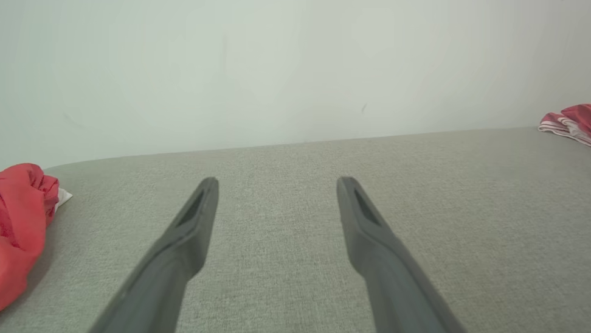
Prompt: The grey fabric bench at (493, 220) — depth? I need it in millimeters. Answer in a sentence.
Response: I'd estimate 275 mm.

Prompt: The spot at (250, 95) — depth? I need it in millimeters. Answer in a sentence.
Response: I'd estimate 573 mm.

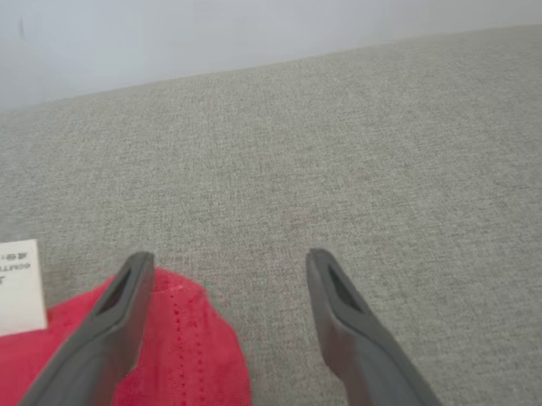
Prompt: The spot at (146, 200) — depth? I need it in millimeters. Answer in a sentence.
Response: I'd estimate 178 mm.

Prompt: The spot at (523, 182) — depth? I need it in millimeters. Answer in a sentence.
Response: I'd estimate 169 mm.

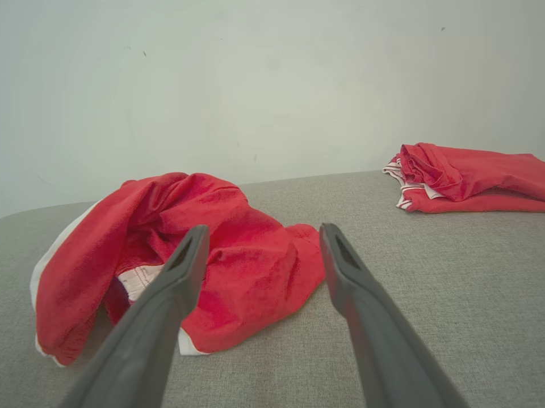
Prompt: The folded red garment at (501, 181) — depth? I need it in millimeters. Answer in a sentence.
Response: I'd estimate 293 mm.

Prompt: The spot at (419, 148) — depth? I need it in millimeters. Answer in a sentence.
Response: I'd estimate 396 mm.

